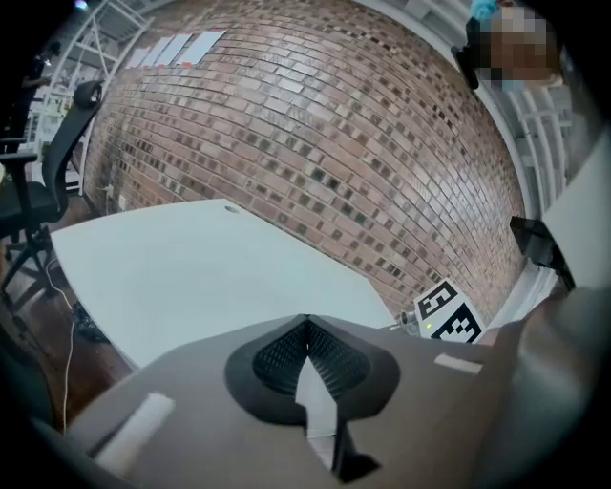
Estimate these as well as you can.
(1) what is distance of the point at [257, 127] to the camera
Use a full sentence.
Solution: The camera sees the point at [257, 127] at a depth of 50.5 centimetres.
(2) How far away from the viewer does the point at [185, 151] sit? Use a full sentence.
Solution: Relative to the camera, the point at [185, 151] sits at a depth of 52.0 centimetres.
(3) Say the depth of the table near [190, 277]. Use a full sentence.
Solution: Along the camera's viewing axis, the table near [190, 277] is 18.5 centimetres out.
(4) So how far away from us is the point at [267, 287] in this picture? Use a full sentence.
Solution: From where the picture was taken, the point at [267, 287] is about 27.7 centimetres away.
